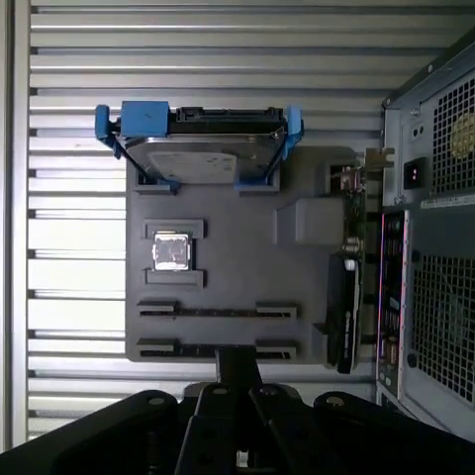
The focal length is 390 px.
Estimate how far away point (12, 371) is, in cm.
38.4
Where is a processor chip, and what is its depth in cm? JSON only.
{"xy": [171, 246], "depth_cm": 35.8}
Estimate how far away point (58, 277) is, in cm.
38.1
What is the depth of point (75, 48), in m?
0.377
